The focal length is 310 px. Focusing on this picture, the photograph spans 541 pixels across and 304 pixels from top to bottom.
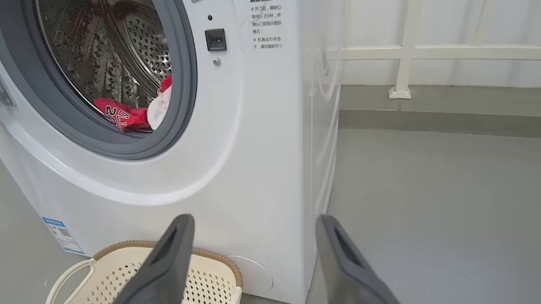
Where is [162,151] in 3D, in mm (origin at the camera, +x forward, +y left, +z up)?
(423, 154, 0)

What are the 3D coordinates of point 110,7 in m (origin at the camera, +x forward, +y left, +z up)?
(0.620, 0.333, 0.299)

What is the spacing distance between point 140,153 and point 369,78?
3.099ft

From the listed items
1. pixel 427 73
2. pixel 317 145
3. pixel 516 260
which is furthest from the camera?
pixel 427 73

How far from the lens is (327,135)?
0.544 m

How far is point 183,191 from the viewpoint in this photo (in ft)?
1.437

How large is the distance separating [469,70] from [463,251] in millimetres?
757

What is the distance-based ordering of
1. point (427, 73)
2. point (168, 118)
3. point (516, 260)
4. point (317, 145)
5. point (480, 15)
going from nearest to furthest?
point (168, 118) → point (317, 145) → point (516, 260) → point (480, 15) → point (427, 73)

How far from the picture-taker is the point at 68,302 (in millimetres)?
422

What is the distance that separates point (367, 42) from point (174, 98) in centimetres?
88.2

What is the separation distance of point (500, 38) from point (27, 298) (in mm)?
1443

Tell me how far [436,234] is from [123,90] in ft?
2.405

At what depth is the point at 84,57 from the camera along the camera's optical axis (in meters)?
0.571

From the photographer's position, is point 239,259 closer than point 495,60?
Yes

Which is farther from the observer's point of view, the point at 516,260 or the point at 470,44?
the point at 470,44

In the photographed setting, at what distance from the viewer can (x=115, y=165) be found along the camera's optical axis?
1.524 ft

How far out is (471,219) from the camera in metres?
0.679

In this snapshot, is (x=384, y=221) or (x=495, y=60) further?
(x=495, y=60)

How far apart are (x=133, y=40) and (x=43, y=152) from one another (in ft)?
1.016

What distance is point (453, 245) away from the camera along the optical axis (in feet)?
2.040

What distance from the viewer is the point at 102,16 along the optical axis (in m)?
0.614

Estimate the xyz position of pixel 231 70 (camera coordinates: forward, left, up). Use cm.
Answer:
(32.9, 4.3, 8.6)

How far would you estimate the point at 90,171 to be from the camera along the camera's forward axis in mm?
485
